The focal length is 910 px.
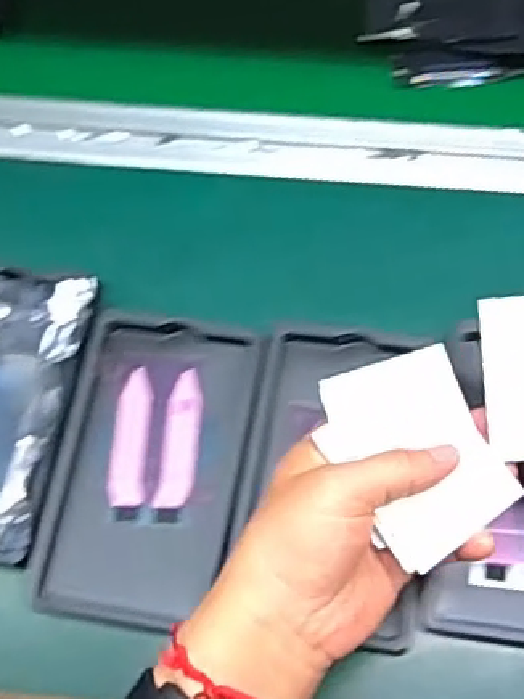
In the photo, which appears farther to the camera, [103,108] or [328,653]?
[103,108]

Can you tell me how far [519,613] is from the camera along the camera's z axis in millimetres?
426

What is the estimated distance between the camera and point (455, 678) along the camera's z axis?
0.494m

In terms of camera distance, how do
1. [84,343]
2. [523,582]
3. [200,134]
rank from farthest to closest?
[200,134] > [84,343] > [523,582]

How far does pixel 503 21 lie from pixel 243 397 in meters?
0.273

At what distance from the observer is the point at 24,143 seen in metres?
0.561

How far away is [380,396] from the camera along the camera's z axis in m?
0.387

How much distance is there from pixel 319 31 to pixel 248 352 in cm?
22.6

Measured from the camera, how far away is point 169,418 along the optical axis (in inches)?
18.87

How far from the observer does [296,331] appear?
0.482 metres

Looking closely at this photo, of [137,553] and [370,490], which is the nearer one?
[370,490]

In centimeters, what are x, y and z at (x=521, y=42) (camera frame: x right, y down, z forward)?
(15.3, -18.1, 53.5)

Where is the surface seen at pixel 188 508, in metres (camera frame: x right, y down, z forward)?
(-0.037, 0.082, 0.464)

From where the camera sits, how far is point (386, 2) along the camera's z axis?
22.37 inches

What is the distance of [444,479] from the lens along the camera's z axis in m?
0.372

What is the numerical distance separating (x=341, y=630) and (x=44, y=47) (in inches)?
16.37

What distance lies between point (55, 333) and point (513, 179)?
10.72 inches

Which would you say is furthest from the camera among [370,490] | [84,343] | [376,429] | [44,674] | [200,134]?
[44,674]

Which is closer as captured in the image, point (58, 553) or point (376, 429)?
point (376, 429)

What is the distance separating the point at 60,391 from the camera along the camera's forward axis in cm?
48.5

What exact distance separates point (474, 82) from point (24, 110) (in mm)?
273

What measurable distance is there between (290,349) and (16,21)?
278 mm

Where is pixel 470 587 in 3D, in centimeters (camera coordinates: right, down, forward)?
(10.2, 11.7, 43.4)
